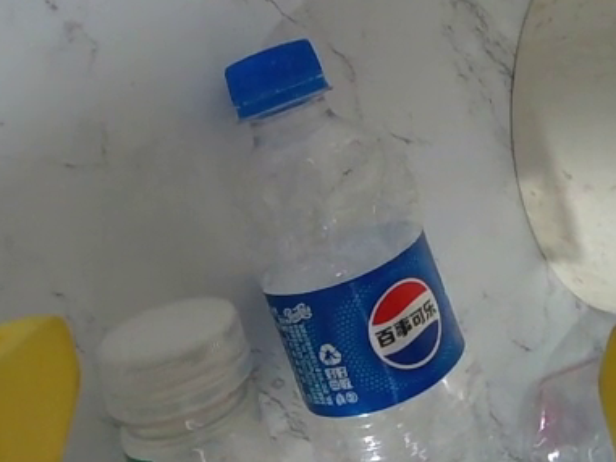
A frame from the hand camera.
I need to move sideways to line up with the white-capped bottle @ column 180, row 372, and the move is 4.1 cm left.
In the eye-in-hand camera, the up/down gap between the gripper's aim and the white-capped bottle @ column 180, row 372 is 5.5 cm down.
